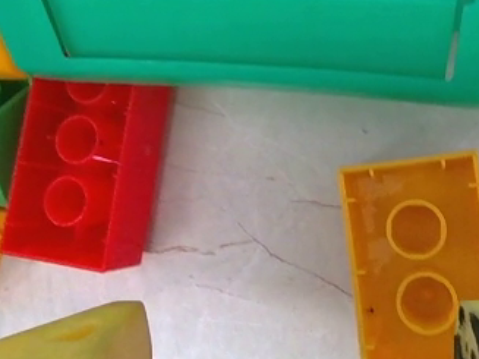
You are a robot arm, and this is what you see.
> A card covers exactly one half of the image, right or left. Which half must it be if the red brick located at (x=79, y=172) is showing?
Right
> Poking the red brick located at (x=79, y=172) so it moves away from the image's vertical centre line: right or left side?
Right
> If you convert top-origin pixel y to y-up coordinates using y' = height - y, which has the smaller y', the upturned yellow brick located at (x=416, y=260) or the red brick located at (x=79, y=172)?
The upturned yellow brick
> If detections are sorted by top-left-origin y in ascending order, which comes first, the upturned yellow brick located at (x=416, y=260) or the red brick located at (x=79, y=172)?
The red brick
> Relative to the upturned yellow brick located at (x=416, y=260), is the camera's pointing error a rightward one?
No
